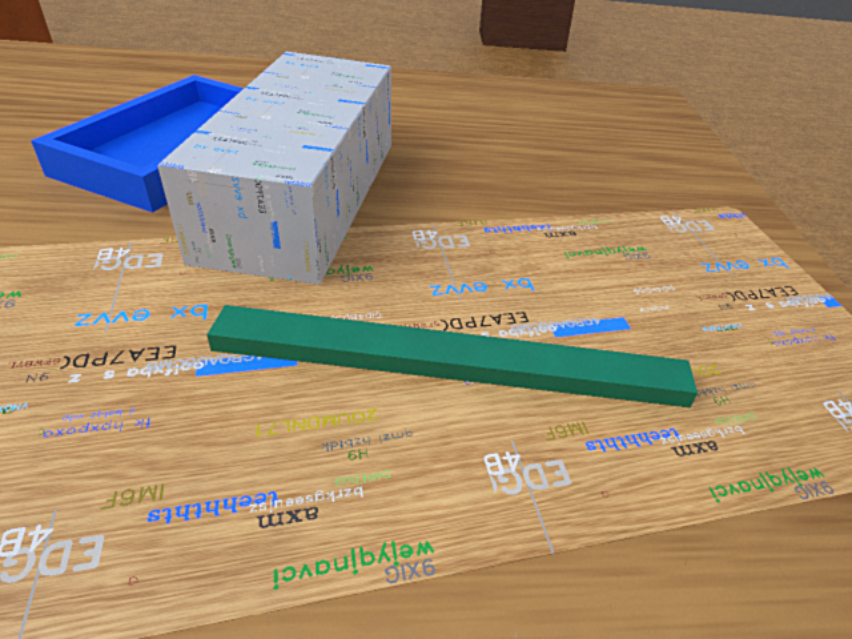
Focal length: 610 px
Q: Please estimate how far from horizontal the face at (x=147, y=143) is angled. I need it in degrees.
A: 0
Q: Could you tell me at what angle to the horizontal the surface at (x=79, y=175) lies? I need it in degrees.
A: 90
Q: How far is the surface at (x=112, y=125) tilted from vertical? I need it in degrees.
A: 0
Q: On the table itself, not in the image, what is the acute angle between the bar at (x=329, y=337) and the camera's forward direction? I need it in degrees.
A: 84
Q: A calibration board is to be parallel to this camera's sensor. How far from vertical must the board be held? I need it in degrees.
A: 41
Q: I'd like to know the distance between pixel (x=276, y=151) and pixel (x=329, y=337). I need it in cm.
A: 11.9
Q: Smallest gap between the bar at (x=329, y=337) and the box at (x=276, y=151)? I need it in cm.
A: 4.1
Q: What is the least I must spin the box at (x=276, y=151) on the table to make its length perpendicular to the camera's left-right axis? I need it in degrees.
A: 8
